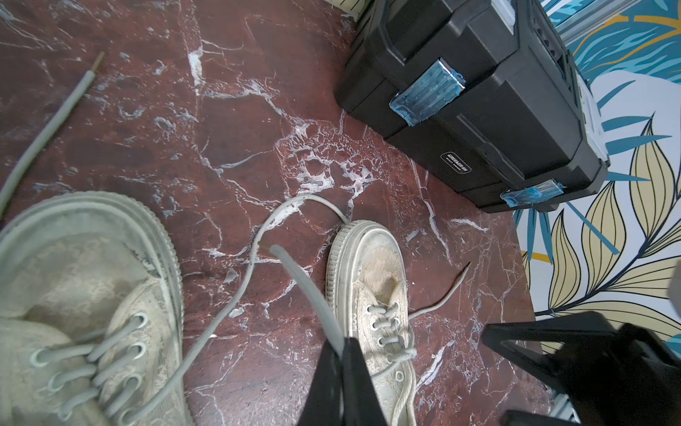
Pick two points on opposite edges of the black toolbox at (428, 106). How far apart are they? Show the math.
True size ~ 32.6 cm
Edge pixels: (341, 106), (581, 106)
Size in the image = 581 - 341 = 240 px
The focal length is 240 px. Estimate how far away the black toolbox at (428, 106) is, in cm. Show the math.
Distance from the camera = focal length * true size / size in the image = 240 * 32.6 / 240 = 32.6 cm
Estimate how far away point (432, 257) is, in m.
0.385
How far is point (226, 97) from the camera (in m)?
0.256
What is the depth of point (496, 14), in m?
0.218
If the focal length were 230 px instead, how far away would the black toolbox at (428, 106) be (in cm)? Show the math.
Distance from the camera = focal length * true size / size in the image = 230 * 32.6 / 240 = 31.2 cm
